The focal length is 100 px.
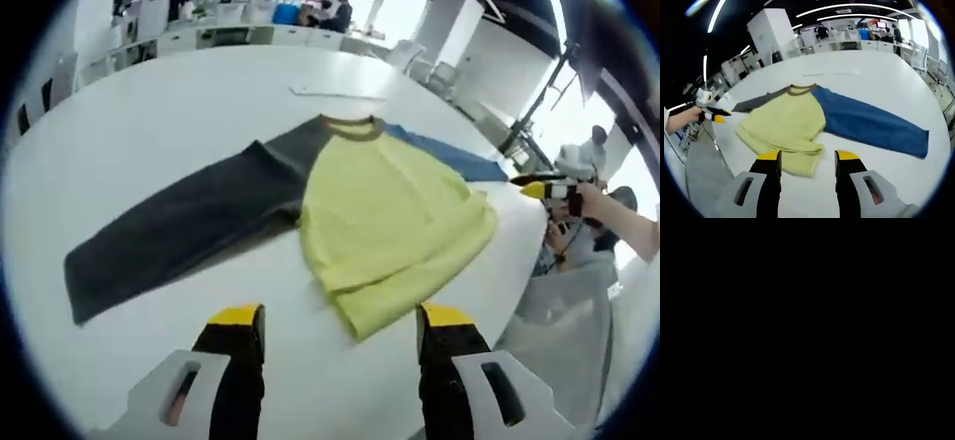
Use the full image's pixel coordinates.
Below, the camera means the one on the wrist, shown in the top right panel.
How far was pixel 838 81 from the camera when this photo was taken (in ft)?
1.258

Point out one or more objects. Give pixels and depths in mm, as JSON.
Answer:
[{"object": "blue sleeve", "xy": [868, 125], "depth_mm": 196}, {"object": "brown collar", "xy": [801, 89], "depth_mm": 407}]

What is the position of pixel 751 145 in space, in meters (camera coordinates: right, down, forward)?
(-0.177, 0.116, 0.251)

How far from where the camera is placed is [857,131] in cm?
19.6

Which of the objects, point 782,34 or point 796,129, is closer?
point 796,129

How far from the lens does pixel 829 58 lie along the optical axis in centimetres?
68.9

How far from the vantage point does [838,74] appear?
0.430 metres

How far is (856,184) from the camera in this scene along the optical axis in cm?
4.5

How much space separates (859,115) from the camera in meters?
0.225

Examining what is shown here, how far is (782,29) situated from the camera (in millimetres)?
2248

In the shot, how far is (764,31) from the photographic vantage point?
6.767 ft

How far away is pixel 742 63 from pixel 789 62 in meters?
5.948

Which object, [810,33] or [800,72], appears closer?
[800,72]

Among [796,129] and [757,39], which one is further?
[757,39]

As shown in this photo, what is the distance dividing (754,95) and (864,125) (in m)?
0.617

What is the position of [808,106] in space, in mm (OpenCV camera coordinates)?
(2, -10, 313)

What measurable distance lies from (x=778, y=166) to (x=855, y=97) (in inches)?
11.42

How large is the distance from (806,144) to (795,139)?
1.54 inches
